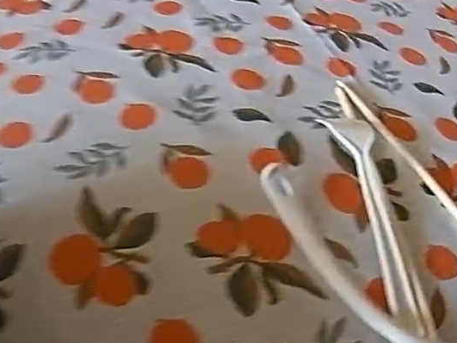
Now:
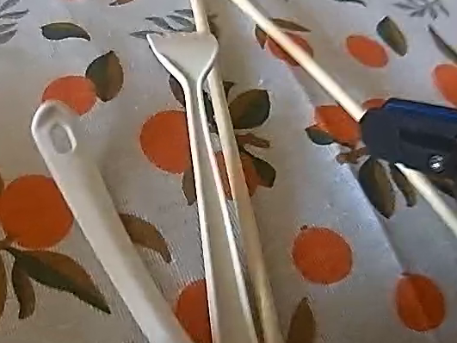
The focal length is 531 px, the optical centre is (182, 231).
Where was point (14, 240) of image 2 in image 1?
[256, 256]
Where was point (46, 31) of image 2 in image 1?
[238, 114]
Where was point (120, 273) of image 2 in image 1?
[333, 274]
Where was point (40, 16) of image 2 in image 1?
[229, 103]
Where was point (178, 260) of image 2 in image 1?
[363, 266]
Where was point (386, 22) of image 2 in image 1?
out of view
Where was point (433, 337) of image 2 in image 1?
out of view
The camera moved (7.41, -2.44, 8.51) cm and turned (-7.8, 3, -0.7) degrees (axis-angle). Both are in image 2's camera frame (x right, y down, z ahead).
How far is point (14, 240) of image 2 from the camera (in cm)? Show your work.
Match in image 1: (256, 256)
Lens distortion: too large to triangulate
Depth ≈ 16.0 cm
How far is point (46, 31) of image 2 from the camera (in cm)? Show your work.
Match in image 1: (238, 114)
Lens distortion: too large to triangulate
Depth ≈ 20.4 cm
